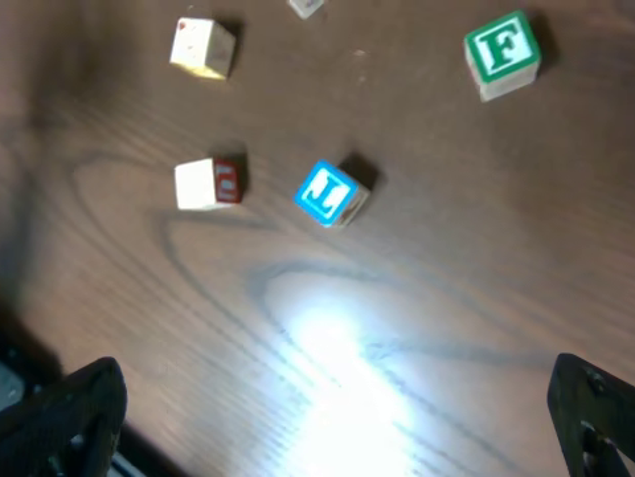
The z-distance from the camera to point (x=360, y=111) is 27.7 centimetres.
Relative to the camera, point (x=550, y=100) sits at a depth of 23.5 centimetres.
In camera coordinates, point (x=633, y=92) has a depth of 22.0 centimetres.
From the lens, point (x=479, y=341) is about 24.9 centimetres away.
Measured from the camera, the farther of point (x=304, y=383) and point (x=160, y=240) is point (x=160, y=240).
The estimated depth of point (x=110, y=134) from the camera is 35.8 centimetres.
